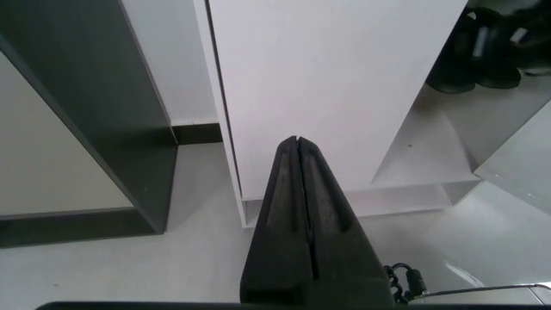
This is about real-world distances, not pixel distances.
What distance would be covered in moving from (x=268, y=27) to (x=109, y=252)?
620mm

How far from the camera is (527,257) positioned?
0.644 m

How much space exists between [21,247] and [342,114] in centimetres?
77.1

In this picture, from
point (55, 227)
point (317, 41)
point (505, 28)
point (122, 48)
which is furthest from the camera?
point (55, 227)

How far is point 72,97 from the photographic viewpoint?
363mm

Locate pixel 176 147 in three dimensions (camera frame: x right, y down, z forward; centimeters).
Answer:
(-28.8, -3.3, 81.6)

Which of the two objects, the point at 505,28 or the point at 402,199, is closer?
the point at 505,28

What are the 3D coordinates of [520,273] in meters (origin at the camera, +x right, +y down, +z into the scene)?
(0.547, 0.256, 0.623)

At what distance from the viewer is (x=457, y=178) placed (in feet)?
1.914

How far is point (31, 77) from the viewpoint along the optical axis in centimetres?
30.3

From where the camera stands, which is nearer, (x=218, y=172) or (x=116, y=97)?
(x=116, y=97)

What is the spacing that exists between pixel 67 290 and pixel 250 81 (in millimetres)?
612

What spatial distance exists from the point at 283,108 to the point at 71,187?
38.7 centimetres

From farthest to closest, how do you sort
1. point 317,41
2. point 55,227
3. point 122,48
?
1. point 55,227
2. point 122,48
3. point 317,41

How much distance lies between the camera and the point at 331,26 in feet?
0.954

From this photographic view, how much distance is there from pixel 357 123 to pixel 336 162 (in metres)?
0.095

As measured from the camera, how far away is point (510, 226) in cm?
68.7

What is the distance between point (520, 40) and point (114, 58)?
2.081 feet

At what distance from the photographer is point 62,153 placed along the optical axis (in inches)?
15.88

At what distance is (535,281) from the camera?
61.6cm

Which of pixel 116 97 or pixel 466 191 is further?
pixel 466 191

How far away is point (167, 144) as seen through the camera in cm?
73.3

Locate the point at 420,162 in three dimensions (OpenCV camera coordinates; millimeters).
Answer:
(314, 7, 606)
